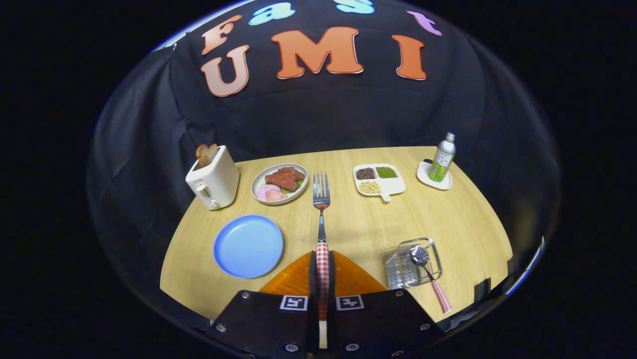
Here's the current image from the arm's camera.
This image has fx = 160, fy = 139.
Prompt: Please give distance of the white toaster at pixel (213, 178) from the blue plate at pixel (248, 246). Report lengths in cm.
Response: The white toaster at pixel (213, 178) and the blue plate at pixel (248, 246) sit about 24.7 cm from each other.

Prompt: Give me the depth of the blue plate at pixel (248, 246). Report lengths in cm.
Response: The blue plate at pixel (248, 246) sits 35.5 cm from the camera.

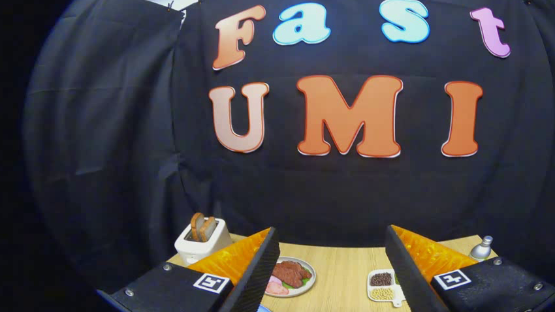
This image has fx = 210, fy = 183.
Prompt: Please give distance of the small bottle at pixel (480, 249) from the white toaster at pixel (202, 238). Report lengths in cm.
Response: The small bottle at pixel (480, 249) and the white toaster at pixel (202, 238) sit about 71.6 cm from each other.

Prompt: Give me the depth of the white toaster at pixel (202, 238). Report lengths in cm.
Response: The white toaster at pixel (202, 238) sits 54.1 cm from the camera.

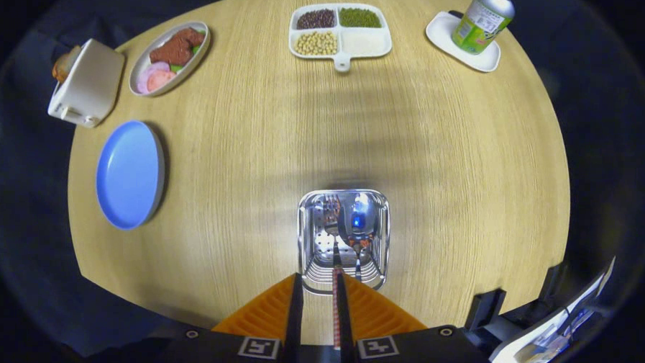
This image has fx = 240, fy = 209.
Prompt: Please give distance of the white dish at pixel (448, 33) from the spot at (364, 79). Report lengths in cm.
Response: The white dish at pixel (448, 33) and the spot at (364, 79) sit about 19.1 cm from each other.

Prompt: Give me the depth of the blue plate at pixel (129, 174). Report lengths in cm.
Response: The blue plate at pixel (129, 174) sits 30.8 cm from the camera.

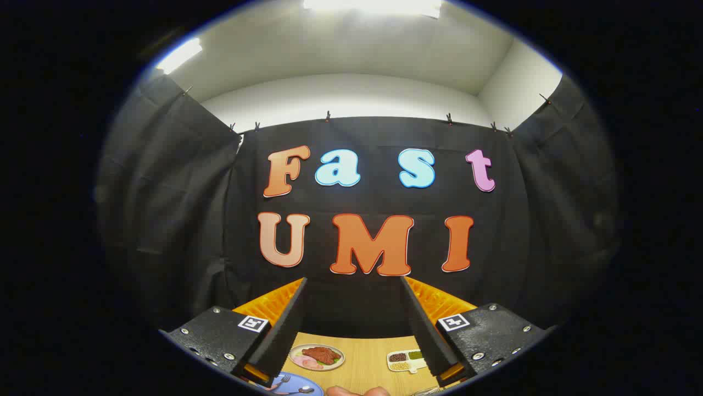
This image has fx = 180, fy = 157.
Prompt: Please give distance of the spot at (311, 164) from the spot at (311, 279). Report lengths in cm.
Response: The spot at (311, 164) and the spot at (311, 279) sit about 63.6 cm from each other.

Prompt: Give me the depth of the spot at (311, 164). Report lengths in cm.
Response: The spot at (311, 164) sits 87.5 cm from the camera.

